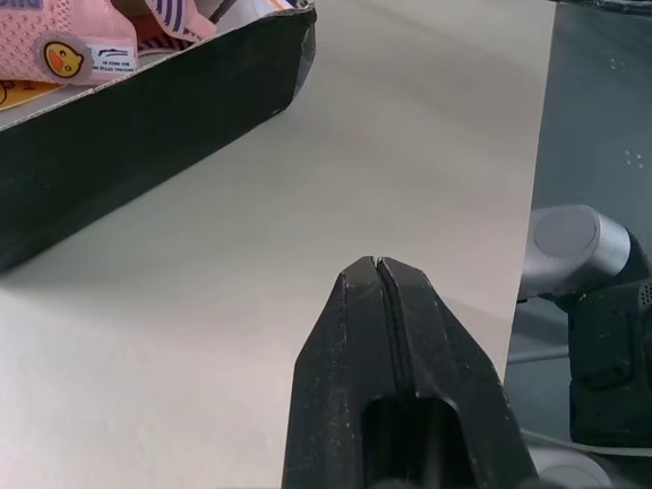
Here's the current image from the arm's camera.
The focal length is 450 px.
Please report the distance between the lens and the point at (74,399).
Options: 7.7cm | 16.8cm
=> 16.8cm
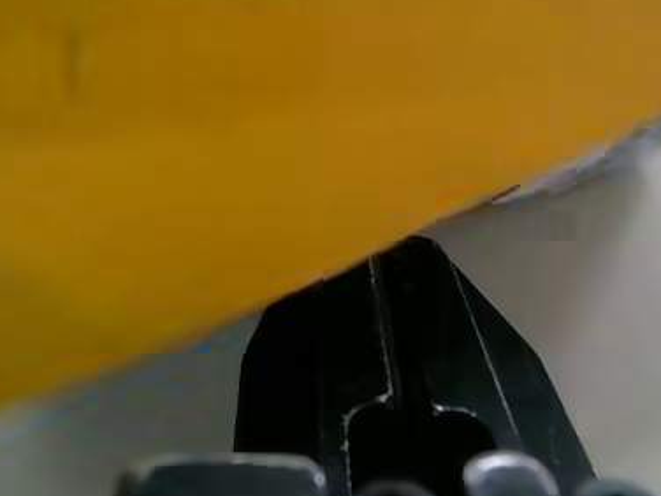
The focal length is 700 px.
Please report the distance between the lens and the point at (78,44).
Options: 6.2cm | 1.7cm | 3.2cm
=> 6.2cm
